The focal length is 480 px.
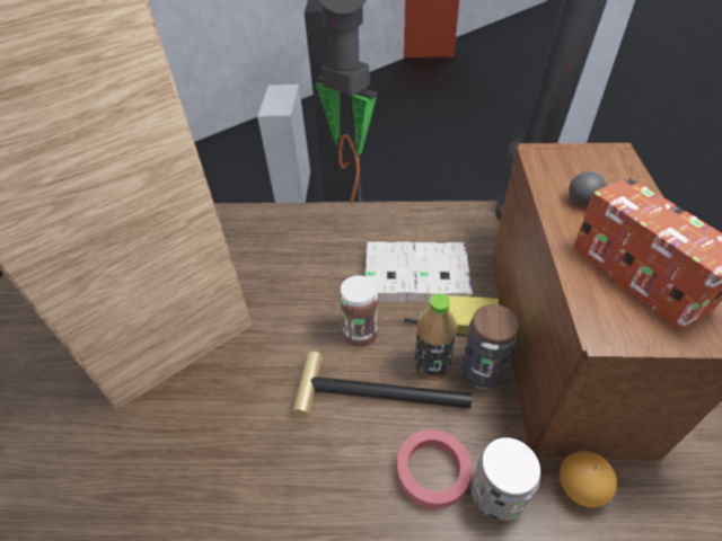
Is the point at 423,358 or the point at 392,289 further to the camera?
the point at 392,289

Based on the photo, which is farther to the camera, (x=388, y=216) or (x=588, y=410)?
(x=388, y=216)

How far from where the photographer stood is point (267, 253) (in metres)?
1.059

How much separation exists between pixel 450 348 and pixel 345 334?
0.195 m

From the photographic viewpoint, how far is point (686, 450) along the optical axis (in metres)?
0.730

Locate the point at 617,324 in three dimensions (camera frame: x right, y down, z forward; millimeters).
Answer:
(298, 62, 561)

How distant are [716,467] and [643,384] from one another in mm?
282

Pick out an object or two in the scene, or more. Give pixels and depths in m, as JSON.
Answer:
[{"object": "jar", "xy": [359, 311], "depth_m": 0.799}, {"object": "ball", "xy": [586, 187], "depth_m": 0.673}, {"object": "bottle", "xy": [436, 338], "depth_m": 0.739}]

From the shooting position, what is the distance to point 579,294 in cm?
59.4

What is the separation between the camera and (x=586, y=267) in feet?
2.049

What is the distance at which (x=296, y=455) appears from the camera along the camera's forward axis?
0.745m

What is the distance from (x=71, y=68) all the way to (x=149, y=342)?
42.7 centimetres

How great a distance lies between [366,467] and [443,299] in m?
0.279

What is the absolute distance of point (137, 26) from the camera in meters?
0.521

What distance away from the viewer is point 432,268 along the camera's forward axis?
0.968 meters

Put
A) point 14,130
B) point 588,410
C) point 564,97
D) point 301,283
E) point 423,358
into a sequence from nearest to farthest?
point 14,130 → point 588,410 → point 423,358 → point 564,97 → point 301,283

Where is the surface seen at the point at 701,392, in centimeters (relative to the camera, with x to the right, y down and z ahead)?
(40.6, 14.6, 57.7)

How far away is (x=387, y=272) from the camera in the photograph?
0.966 m
